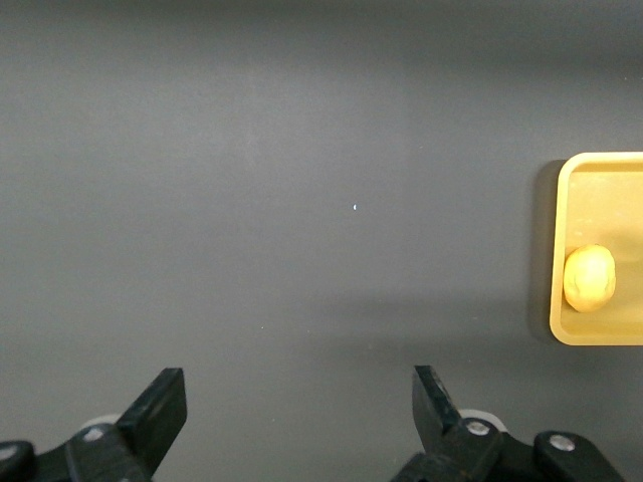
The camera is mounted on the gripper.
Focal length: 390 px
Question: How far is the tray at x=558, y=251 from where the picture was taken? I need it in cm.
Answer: Maybe 53.2 centimetres.

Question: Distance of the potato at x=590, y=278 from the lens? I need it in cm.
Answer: About 50.8 centimetres.

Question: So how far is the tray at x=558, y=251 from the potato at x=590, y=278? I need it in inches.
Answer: It's about 2.0 inches.

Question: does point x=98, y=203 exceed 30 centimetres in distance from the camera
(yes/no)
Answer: Yes

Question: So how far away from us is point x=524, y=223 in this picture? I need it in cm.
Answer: I'd estimate 55.0 centimetres.

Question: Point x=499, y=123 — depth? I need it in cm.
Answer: 53.4 centimetres or so.

